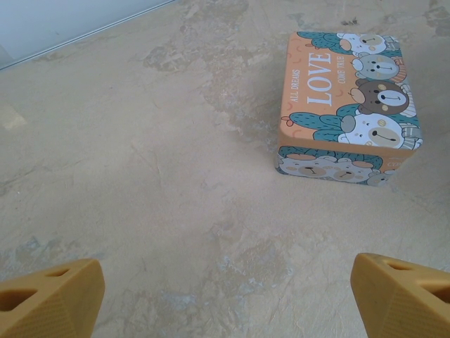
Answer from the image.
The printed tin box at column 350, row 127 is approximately 5.0 in in width.
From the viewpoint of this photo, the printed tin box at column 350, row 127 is 10.2 in away.
